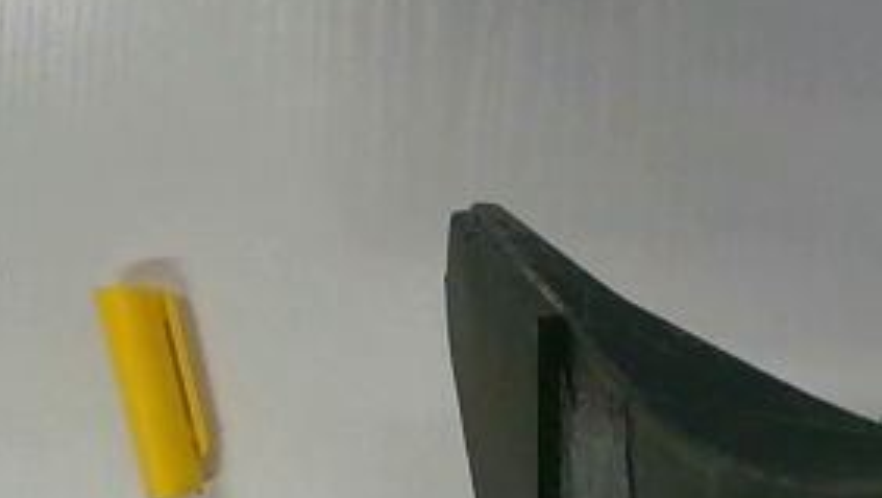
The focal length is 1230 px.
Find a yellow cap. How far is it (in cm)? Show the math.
Location: (145, 317)
Edges: (133, 289), (187, 492)
Apparent span = √((187 − 133)² + (492 − 289)²) = 210 px
Real span ≈ 3.9 cm
Distance = focal length × real span / apparent span = 1230 × 3.9 / 210 = 22.8 cm
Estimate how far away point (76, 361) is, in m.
0.246
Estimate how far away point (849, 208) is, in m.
0.212
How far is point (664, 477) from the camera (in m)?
0.069
